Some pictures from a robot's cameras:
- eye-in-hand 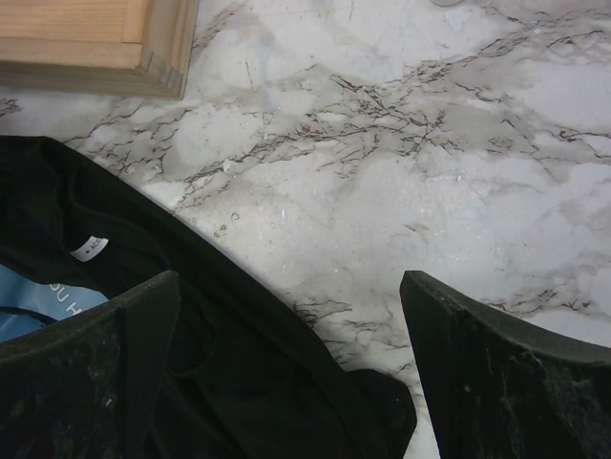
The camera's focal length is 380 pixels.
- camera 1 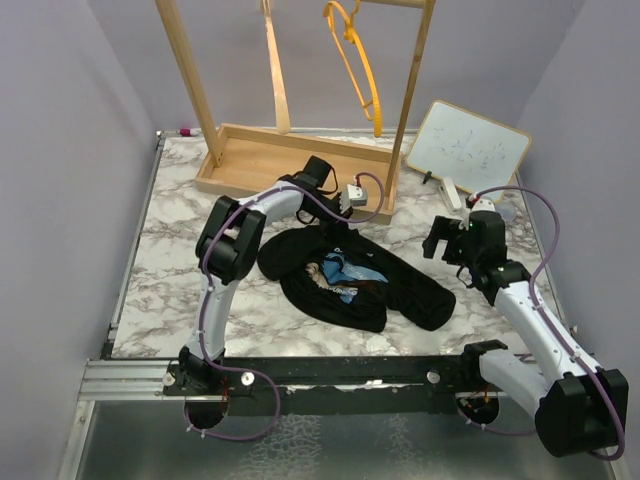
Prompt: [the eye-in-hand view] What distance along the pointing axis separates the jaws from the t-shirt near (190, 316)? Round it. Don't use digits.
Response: Three centimetres.

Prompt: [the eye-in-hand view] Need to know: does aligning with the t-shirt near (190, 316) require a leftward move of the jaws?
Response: Yes.

